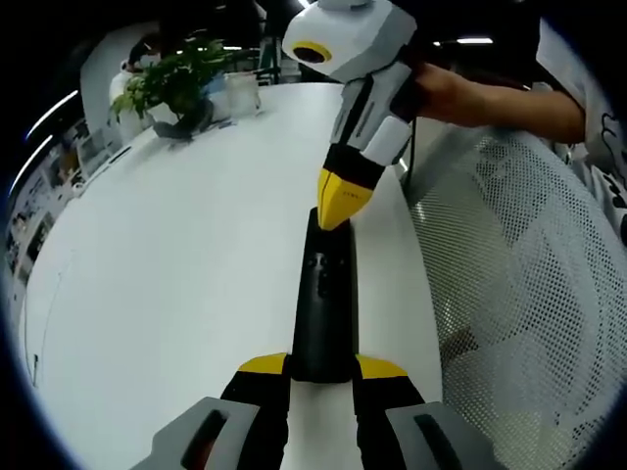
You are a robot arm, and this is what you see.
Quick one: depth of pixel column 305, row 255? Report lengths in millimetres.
158 mm.
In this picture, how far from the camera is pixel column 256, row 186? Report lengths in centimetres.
24.4 cm.
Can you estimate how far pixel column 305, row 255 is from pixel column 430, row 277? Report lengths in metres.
0.116 m.
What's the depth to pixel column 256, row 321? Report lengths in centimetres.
14.2 cm.
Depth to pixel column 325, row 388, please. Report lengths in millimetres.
114 mm.
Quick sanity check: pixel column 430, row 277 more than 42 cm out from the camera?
No.
